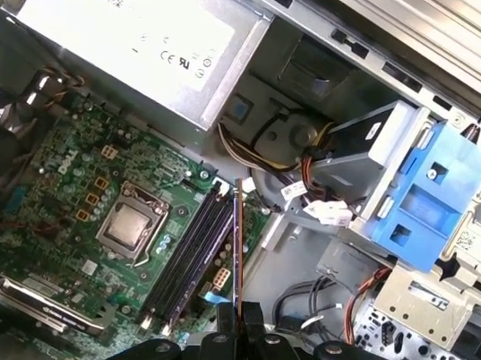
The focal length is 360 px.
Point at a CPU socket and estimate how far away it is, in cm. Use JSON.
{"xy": [136, 216], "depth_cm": 35.0}
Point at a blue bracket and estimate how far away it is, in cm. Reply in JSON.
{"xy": [441, 175], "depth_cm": 21.3}
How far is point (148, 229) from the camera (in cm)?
35.0
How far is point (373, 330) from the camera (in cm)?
36.2
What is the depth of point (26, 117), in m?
0.259
